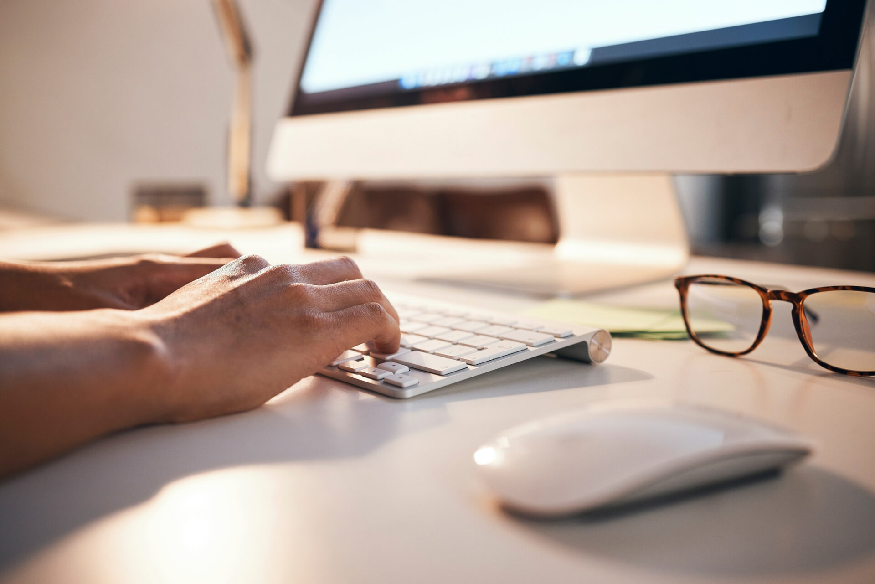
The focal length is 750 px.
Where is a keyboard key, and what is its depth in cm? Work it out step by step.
Location: (429, 363)
Opposite edges: (395, 357), (465, 368)
Apparent span = sqrt((465 - 395)**2 + (368 - 357)**2) = 71 px
Physical span ~ 3.2 cm
Distance from the camera = focal length * physical span / apparent span = 750 * 3.2 / 71 = 33.8 cm
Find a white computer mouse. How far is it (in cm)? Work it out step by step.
Location: (626, 456)
Opposite edges: (480, 469), (808, 440)
Apparent span = sqrt((808 - 480)**2 + (469 - 440)**2) = 329 px
Physical span ~ 10.3 cm
Distance from the camera = focal length * physical span / apparent span = 750 * 10.3 / 329 = 23.5 cm
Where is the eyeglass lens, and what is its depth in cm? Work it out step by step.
Location: (723, 313)
Opposite edges: (689, 286), (755, 338)
Apparent span = sqrt((755 - 689)**2 + (338 - 286)**2) = 84 px
Physical span ~ 4.7 cm
Distance from the camera = focal length * physical span / apparent span = 750 * 4.7 / 84 = 42.0 cm
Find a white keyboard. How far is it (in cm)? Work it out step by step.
Location: (459, 347)
Opposite edges: (322, 370), (605, 331)
Apparent span = sqrt((605 - 322)**2 + (370 - 331)**2) = 286 px
Physical span ~ 13.8 cm
Distance from the camera = focal length * physical span / apparent span = 750 * 13.8 / 286 = 36.2 cm
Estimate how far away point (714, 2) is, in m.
0.457
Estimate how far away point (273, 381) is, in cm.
31.5
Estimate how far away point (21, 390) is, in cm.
25.7
